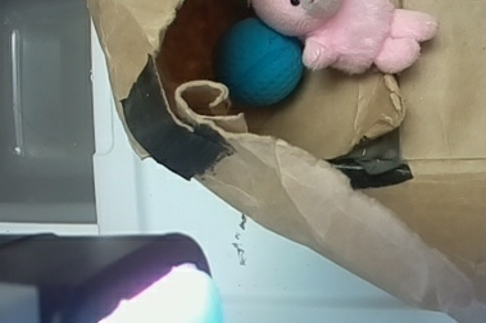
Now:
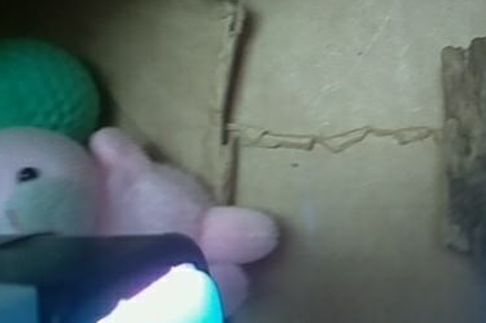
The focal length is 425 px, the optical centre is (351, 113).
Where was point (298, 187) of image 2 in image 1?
[440, 5]
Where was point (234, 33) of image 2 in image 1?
out of view
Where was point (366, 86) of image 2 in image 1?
out of view
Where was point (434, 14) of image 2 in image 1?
out of view
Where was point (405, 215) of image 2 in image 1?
out of view
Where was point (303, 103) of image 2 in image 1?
out of view
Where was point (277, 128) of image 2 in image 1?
out of view
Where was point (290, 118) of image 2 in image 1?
out of view
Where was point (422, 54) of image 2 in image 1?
out of view
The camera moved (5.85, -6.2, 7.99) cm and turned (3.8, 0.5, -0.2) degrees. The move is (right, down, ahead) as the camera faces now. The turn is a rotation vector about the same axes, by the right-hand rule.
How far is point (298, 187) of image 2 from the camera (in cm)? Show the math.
In image 1: (440, 5)
Lens distortion: small
With the camera's turn undone = (440, 5) rotated by (-3.8, -0.5, 0.2) degrees = (435, 35)
Disparity in y = 35 - 187 = -152 px
Pixels from centre = 35 - 113 = -78 px
Depth = (focal length × move down - pixels from centre × move ahead) / disparity = (425 × (-6.2) - (-78) × 7.99) / (-152) = (-2635 - (-623.22)) / (-152) = -2011.78 / (-152) = 13.2 cm
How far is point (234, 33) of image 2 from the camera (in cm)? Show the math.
In image 1: out of view, so can't triangulate
Depth ≈ 12.7 cm
